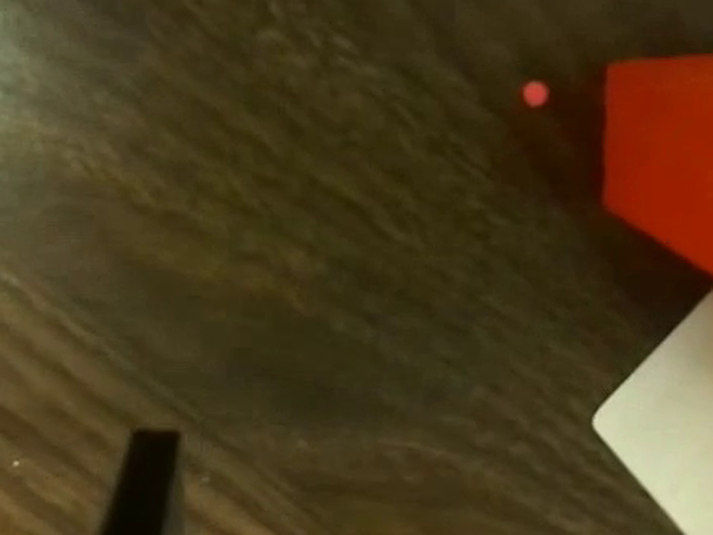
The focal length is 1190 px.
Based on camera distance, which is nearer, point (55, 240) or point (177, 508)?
point (177, 508)

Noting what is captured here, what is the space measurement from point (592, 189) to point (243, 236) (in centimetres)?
6.9

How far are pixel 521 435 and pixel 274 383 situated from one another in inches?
2.11

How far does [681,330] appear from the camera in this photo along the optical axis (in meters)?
0.246

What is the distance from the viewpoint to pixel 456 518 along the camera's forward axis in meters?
0.252

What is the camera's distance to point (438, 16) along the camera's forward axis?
0.222 meters

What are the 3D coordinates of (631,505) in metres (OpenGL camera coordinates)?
(0.059, -0.051, -0.258)

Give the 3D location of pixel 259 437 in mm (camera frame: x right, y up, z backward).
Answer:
(-20, -35, -239)

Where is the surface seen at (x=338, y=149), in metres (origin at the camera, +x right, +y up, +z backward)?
(-0.004, 0.022, -0.225)

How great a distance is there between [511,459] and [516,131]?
2.73 inches

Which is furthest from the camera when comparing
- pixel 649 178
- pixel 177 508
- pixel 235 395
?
pixel 235 395

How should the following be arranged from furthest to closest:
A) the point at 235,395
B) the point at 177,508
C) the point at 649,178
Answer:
the point at 235,395
the point at 649,178
the point at 177,508

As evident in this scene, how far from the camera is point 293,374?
0.776 feet

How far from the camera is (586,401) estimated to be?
24.9 centimetres

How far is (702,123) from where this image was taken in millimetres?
187

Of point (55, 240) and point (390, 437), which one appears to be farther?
point (390, 437)

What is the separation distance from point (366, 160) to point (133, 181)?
0.145 feet

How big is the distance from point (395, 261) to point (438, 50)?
41 mm

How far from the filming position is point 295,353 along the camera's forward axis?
9.27 inches

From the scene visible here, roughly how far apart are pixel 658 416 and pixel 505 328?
0.034m

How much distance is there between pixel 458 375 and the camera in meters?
0.243

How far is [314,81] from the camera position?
0.221m

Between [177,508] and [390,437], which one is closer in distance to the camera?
[177,508]
